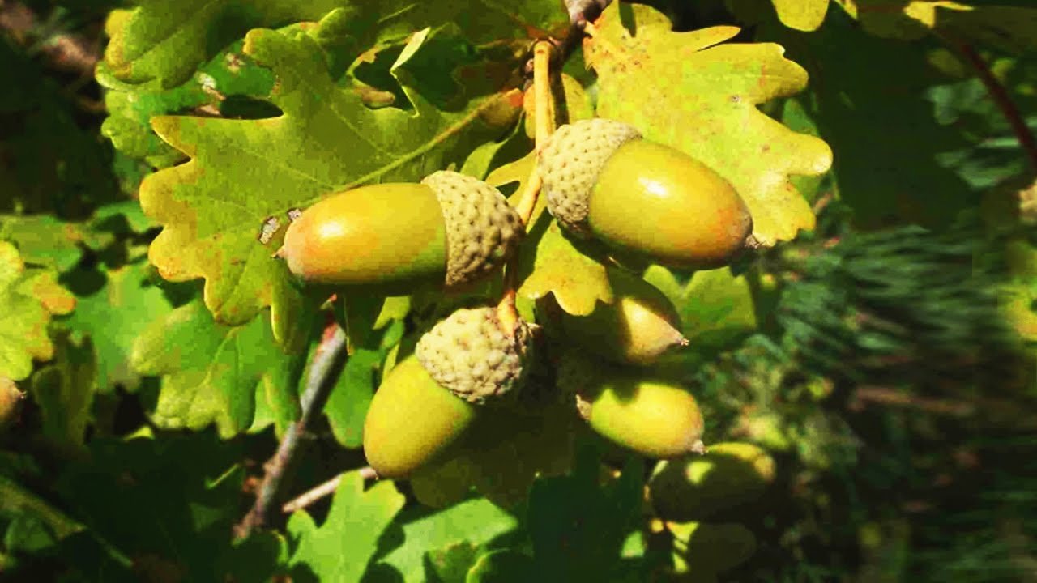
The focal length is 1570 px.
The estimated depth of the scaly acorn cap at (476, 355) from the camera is 8 inches.
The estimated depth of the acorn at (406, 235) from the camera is 8 inches.
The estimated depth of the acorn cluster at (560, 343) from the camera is 9 inches.
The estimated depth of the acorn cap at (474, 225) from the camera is 8 inches.
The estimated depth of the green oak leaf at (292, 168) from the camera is 9 inches.
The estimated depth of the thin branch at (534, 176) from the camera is 9 inches.
